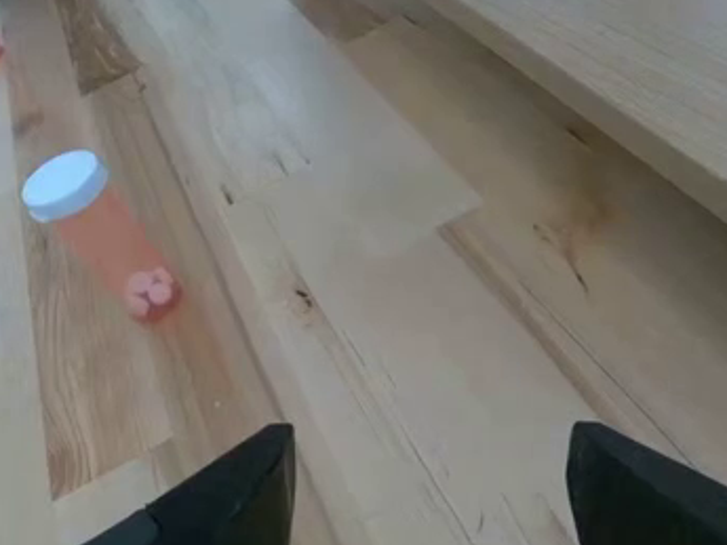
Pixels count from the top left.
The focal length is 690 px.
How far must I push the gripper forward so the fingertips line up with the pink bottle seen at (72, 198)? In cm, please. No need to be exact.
12
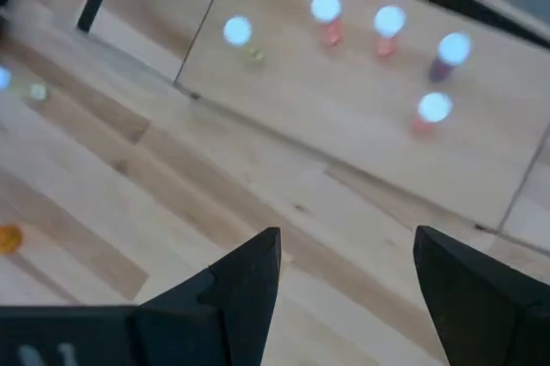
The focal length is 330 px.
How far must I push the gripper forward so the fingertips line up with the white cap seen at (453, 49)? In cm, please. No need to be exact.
23
